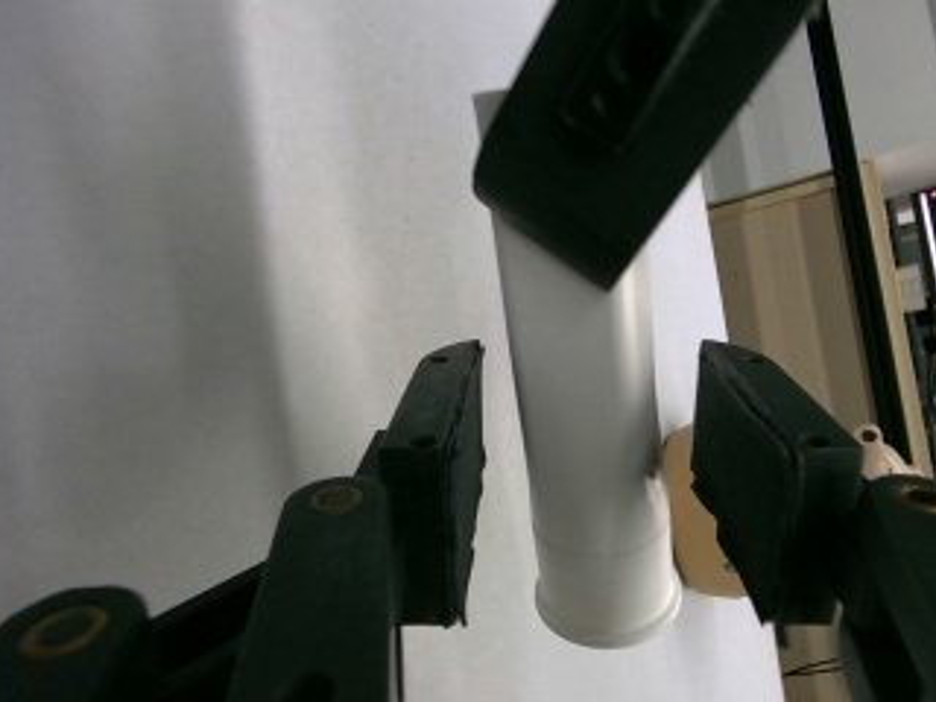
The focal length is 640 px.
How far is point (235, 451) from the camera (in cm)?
11.5
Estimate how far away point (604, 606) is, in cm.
10.3
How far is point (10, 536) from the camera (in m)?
0.084
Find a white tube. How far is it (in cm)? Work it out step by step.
Pixel: (577, 326)
Edges: (524, 435), (657, 420)
Span in pixels = √((657 − 524)² + (435 − 420)²) = 134 px
Physical span ≈ 2.0 cm
Depth = focal length × physical span / span in pixels = 640 × 2.0 / 134 = 9.6 cm
